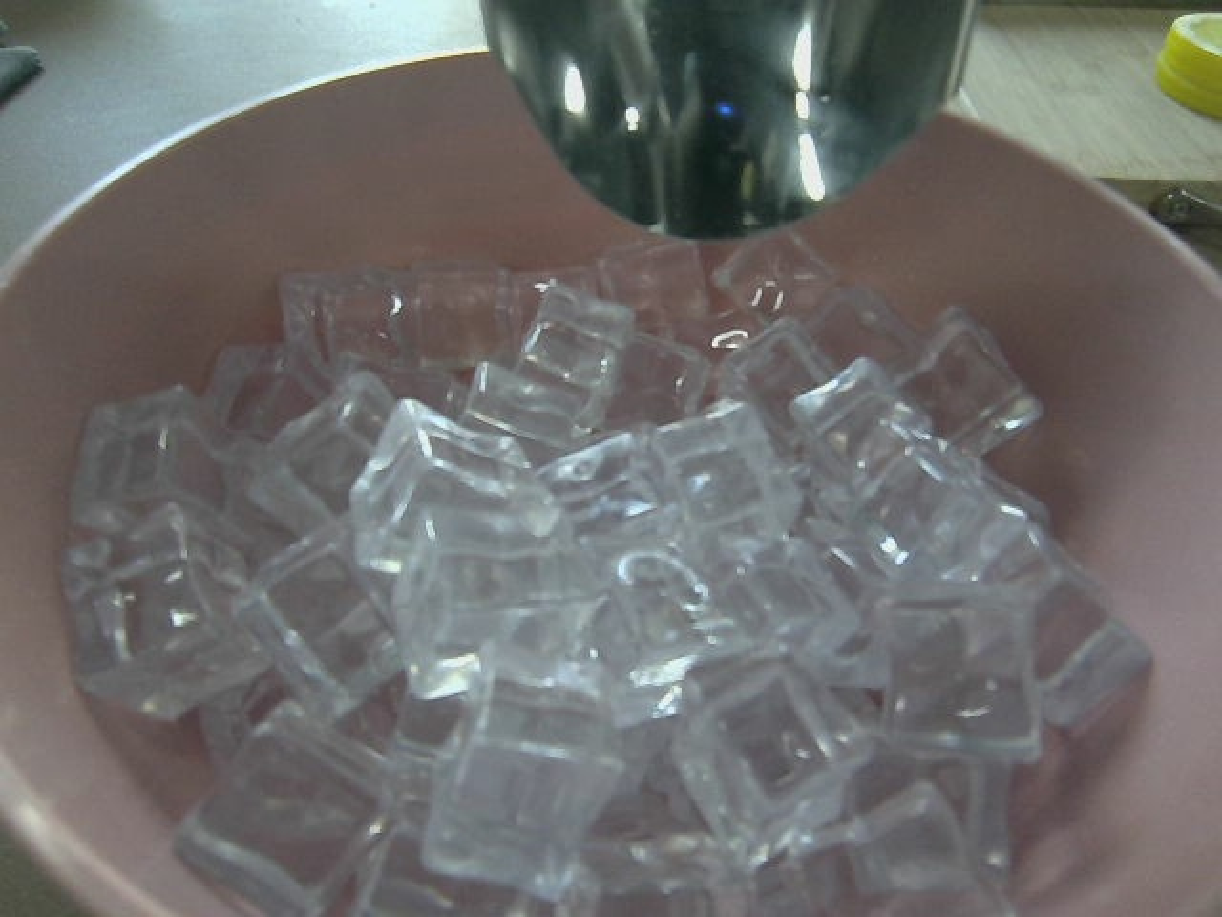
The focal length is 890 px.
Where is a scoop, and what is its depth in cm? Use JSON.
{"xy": [715, 119], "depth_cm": 14.8}
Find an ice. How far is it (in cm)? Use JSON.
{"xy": [291, 841], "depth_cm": 11.8}
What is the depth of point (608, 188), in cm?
15.8
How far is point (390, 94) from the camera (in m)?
0.209
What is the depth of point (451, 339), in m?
0.219
